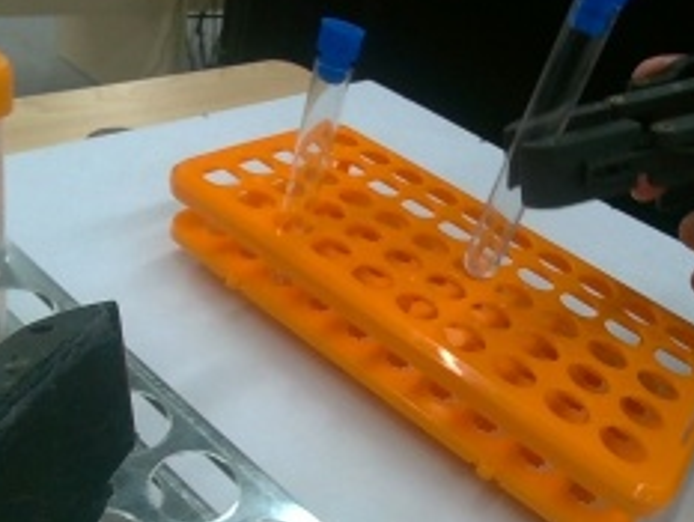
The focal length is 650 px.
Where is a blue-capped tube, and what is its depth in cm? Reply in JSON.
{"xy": [341, 37], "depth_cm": 23.6}
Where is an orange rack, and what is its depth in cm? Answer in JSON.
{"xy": [543, 368], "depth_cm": 24.3}
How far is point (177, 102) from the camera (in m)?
0.50
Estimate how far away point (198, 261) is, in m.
0.30
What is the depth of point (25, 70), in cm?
187.6
